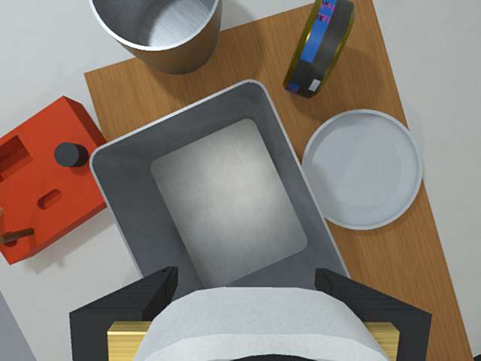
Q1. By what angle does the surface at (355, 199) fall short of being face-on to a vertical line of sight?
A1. 0 degrees

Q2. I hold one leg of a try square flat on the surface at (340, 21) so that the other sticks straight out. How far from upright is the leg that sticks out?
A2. 3 degrees

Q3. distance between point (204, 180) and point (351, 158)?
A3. 7 in

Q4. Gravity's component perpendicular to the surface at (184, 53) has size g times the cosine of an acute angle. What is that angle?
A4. 87 degrees

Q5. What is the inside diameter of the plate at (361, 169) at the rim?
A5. 5 in

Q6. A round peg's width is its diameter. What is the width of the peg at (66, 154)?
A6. 1 in

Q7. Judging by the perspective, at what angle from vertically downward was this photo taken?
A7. 1 degree

